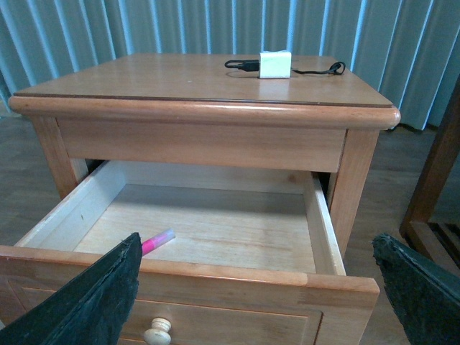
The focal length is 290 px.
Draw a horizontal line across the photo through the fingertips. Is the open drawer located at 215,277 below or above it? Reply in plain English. In the photo, the open drawer located at 215,277 is below the fingertips.
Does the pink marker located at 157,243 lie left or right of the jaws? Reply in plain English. Left!
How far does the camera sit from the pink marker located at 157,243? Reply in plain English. It's 40.9 cm away.
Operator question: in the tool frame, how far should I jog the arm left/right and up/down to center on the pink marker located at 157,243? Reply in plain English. The alignment correction needed for the pink marker located at 157,243 in the gripper's own frame is 11.3 cm left and 21.8 cm down.
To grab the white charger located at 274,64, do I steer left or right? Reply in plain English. Right, no doubt.
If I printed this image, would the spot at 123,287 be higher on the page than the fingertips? No.
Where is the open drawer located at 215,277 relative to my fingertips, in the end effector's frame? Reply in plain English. In the end effector's frame, the offset from the fingertips to the open drawer located at 215,277 is 2.1 cm left, 12.2 cm down and 8.7 cm forward.
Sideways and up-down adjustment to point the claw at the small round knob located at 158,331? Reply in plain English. 7.5 cm left and 18.8 cm down to line up with the small round knob located at 158,331.
